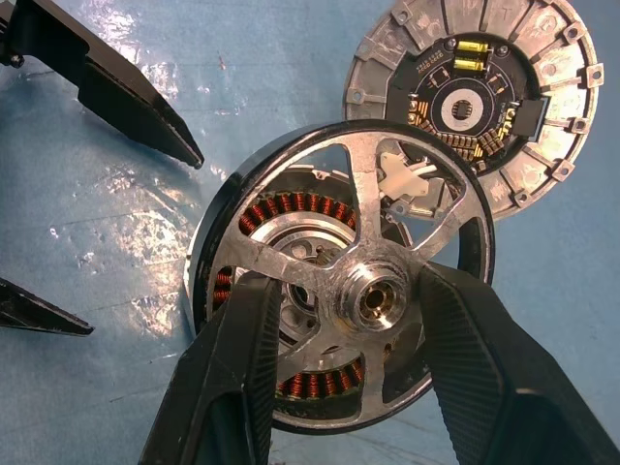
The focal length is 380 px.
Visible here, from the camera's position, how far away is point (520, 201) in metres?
0.16

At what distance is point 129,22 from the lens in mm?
182

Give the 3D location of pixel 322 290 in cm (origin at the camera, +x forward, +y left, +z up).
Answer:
(9.1, -0.4, -1.4)

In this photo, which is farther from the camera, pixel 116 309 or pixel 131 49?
pixel 131 49

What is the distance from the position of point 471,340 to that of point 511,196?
0.11 metres

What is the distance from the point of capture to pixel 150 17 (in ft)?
0.61

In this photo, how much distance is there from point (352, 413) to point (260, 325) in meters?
0.05

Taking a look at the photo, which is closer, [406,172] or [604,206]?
[406,172]

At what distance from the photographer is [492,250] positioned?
0.11m

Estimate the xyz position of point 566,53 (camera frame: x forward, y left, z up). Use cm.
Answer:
(14.1, -9.6, 6.6)

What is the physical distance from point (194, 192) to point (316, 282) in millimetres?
99

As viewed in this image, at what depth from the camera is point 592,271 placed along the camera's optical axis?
0.25 m

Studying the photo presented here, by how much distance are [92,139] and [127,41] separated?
2.15 inches

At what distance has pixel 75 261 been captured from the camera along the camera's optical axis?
14.6 centimetres

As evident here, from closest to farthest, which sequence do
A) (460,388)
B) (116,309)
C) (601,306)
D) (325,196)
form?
(460,388) → (325,196) → (116,309) → (601,306)

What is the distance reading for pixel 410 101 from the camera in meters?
0.15

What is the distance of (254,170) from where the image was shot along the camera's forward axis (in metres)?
0.09

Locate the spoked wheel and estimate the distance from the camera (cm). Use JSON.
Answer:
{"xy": [357, 280], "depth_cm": 9.0}
